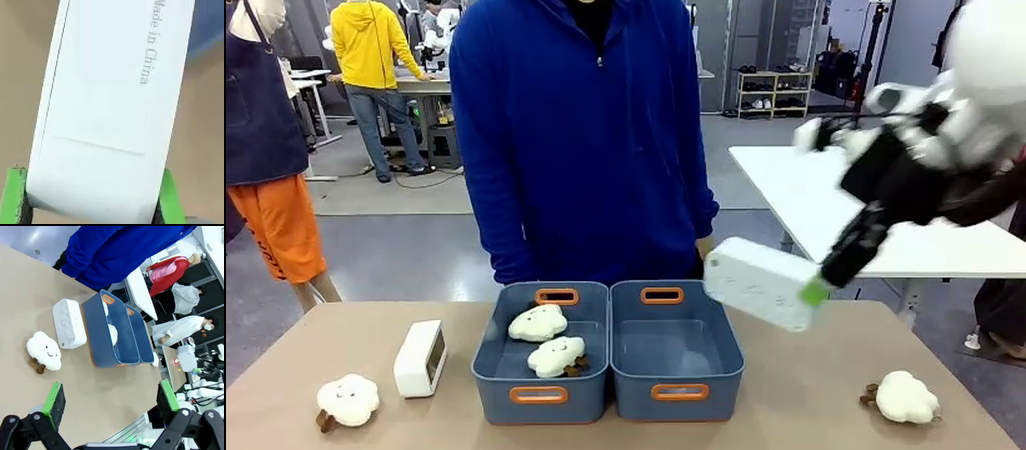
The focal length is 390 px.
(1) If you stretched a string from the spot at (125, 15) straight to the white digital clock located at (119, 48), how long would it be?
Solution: about 1.1 centimetres
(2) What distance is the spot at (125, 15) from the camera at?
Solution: about 12.2 centimetres
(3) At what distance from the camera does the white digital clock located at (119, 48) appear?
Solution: about 12.3 centimetres
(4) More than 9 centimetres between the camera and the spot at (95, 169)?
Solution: yes
